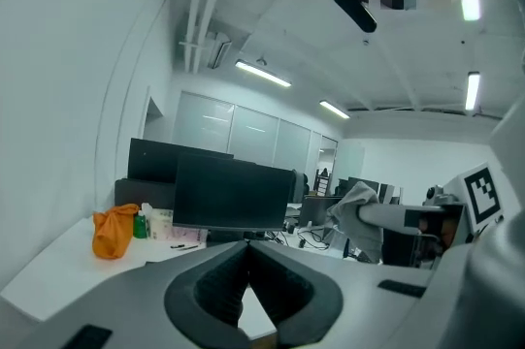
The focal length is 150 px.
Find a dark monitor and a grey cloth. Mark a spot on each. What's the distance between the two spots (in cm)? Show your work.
Dark monitor: pixel (218, 195), depth ~ 62.5 cm
Grey cloth: pixel (365, 236), depth ~ 14.5 cm
Difference across the image ~ 26.7 cm
Depth difference = 62.5 - 14.5 = 48.0 cm
Distance = sqrt(difference across the image**2 + depth difference**2) = sqrt(26.7**2 + 48.0**2) = 54.9 cm
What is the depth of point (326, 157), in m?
4.461
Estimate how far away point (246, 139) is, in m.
3.337
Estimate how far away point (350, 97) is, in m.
3.668
